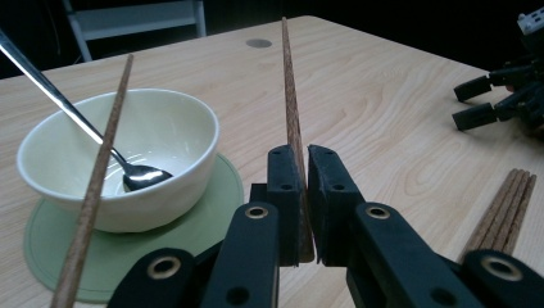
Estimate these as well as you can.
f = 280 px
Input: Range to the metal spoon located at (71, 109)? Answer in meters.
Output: That's 0.201 meters.
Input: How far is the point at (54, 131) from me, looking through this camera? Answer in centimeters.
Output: Around 19.3 centimeters.
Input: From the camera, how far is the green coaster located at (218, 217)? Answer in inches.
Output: Maybe 8.6 inches.
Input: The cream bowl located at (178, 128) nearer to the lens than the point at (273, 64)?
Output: yes
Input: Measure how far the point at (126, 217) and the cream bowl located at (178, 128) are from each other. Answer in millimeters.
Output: Roughly 97 millimeters in a straight line.
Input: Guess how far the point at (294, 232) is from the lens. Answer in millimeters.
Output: Its depth is about 80 millimeters.
